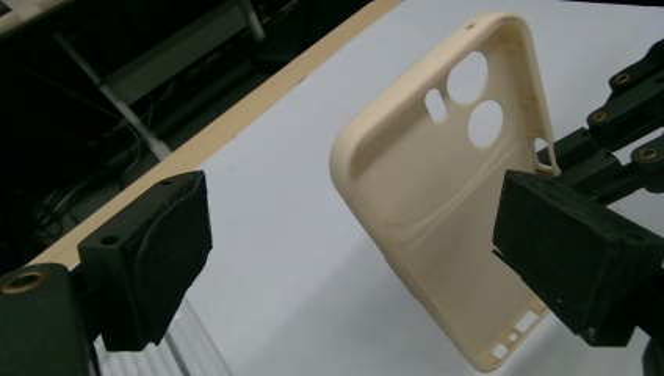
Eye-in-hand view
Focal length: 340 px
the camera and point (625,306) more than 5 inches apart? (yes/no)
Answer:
no
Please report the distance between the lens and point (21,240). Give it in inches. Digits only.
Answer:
53.0
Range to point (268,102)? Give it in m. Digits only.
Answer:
0.498
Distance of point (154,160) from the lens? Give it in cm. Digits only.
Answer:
158.1
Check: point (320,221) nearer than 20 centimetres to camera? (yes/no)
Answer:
no
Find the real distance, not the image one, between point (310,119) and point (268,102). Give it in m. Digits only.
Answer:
0.113
